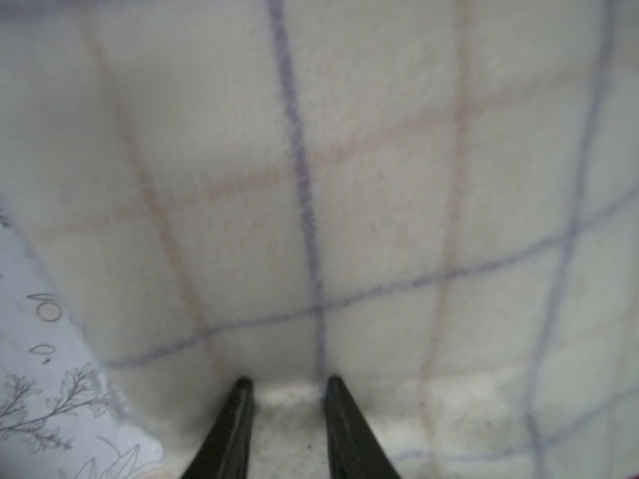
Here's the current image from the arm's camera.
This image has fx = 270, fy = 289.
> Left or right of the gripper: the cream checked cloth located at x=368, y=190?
right
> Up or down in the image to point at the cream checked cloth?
up
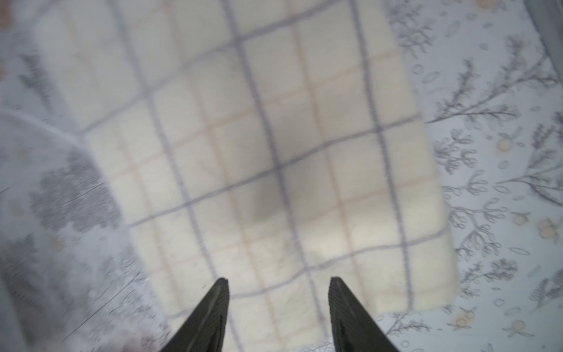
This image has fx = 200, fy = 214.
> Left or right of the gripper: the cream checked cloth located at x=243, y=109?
left
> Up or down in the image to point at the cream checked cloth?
up
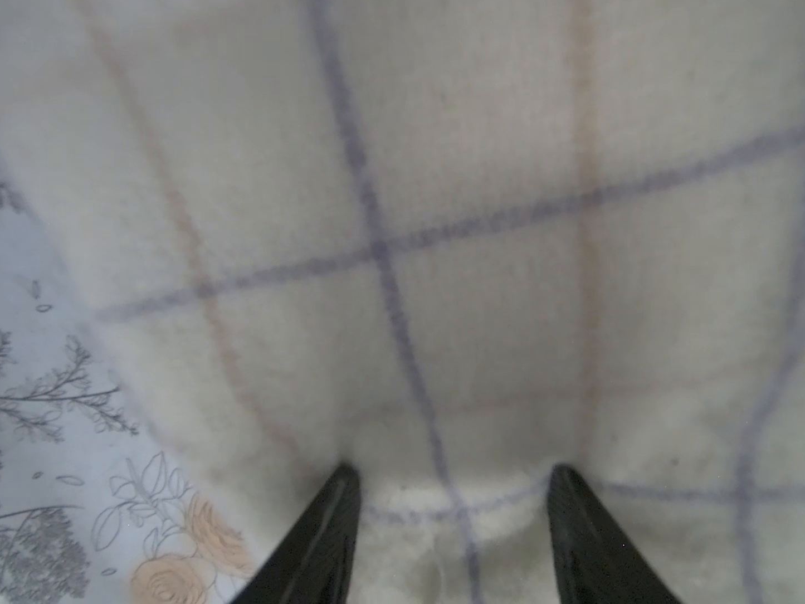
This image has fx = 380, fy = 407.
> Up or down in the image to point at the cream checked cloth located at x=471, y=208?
up
